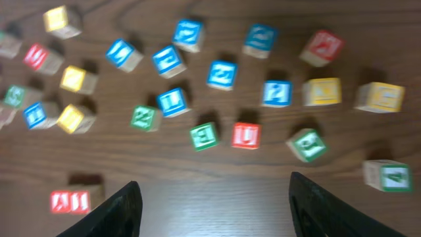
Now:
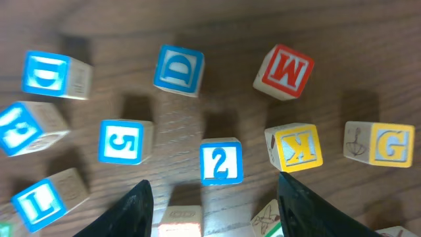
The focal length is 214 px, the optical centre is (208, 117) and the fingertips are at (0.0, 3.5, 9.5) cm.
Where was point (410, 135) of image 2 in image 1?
[401, 92]
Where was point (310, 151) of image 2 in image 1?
[333, 93]
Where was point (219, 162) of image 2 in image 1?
[276, 91]
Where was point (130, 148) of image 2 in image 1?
[228, 77]
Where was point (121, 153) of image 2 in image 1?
[220, 79]
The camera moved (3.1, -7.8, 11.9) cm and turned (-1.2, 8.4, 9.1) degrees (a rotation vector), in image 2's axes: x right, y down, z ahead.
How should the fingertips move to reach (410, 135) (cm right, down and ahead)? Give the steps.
Match in image 1: (401, 92)
Lens distortion: small
With the camera's turn undone = (401, 92) rotated by (1.2, -8.4, -9.1) degrees = (345, 66)
Parallax in y = 66 - 135 = -69 px
Pixels from centre = 66 - 117 = -51 px
Depth = (focal length * move down - pixels from centre * move ahead) / parallax = (214 * (-7.8) - (-51) * 11.9) / (-69) = (-1669.2 - (-606.9)) / (-69) = -1062.3 / (-69) = 15.4 cm
Right of the camera: about 14.7 cm
Down from the camera: about 1.3 cm
From the fingertips = (right, down, depth) - fingertips = (14.7, 1.3, 15.4) - (0.0, 3.5, 9.5) = (14.7, -2.2, 5.9) cm
Would the fingertips close on that exact spot? no
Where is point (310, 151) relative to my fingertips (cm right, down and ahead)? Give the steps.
Match in image 1: (333, 93)
Lens distortion: small
With the camera's turn undone = (333, 93) rotated by (1.2, -8.4, -9.1) degrees = (289, 74)
Parallax in y = 74 - 151 = -77 px
Pixels from centre = 74 - 117 = -43 px
Depth = (focal length * move down - pixels from centre * move ahead) / parallax = (214 * (-7.8) - (-43) * 11.9) / (-77) = (-1669.2 - (-511.7)) / (-77) = -1157.5 / (-77) = 15.0 cm
Right of the camera = (x - centre x) * depth / focal length = (310 - 208) * 15.0 / 214 = 7.1 cm
Down from the camera = (y - centre y) * depth / focal length = (151 - 117) * 15.0 / 214 = 2.4 cm
From the fingertips = (right, down, depth) - fingertips = (7.1, 2.4, 15.0) - (0.0, 3.5, 9.5) = (7.1, -1.1, 5.5) cm
Would the fingertips close on that exact spot? no
